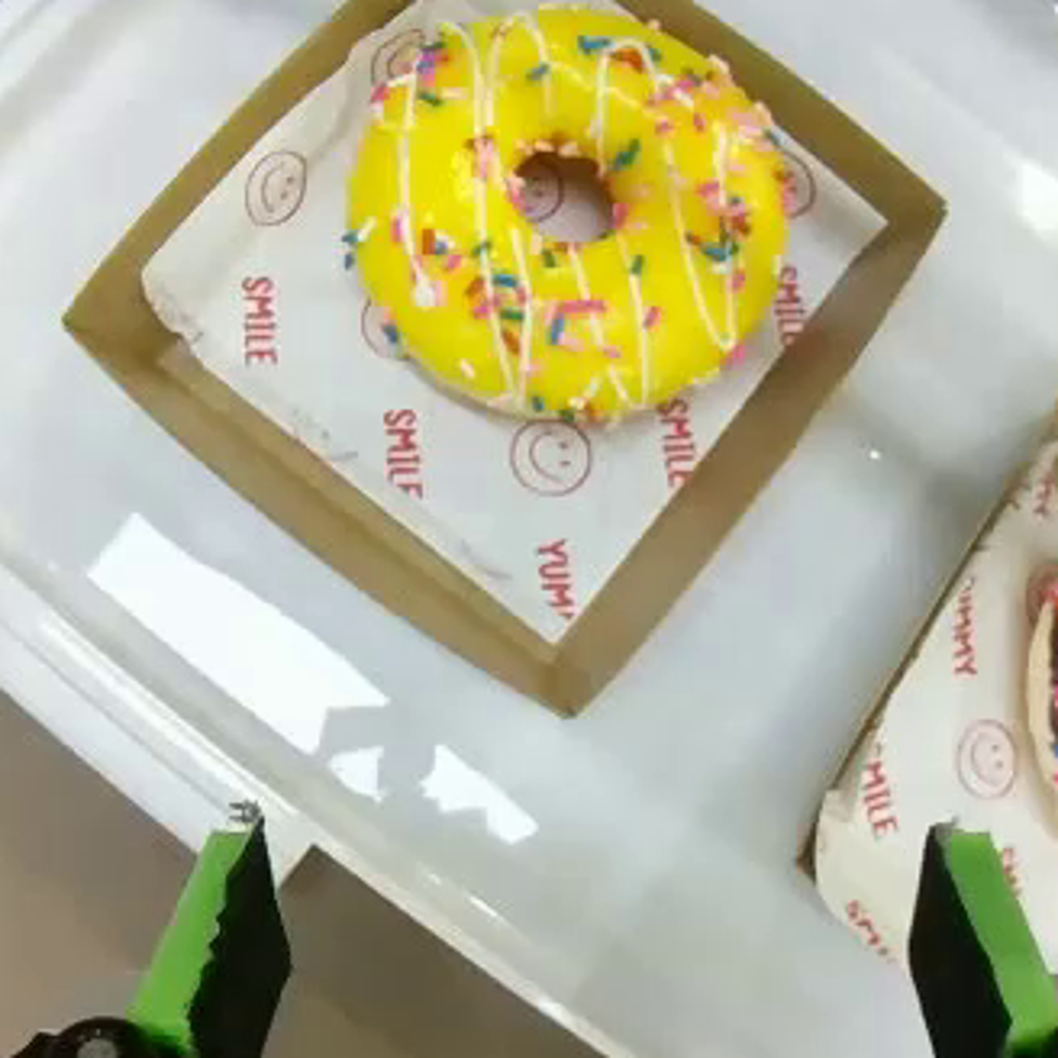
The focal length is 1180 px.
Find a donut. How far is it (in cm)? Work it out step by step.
Location: (527, 320)
Opposite edges: (348, 201), (786, 228)
Apparent size = √((786 - 348)² + (228 - 201)²) = 439 px
Real size ≈ 9.1 cm
Distance from the camera = focal length · real size / apparent size = 1180 · 9.1 / 439 = 24.5 cm
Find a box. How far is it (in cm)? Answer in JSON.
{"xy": [111, 320], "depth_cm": 22.8}
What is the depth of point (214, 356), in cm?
25.0
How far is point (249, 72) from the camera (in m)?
0.26
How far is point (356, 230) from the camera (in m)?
0.23
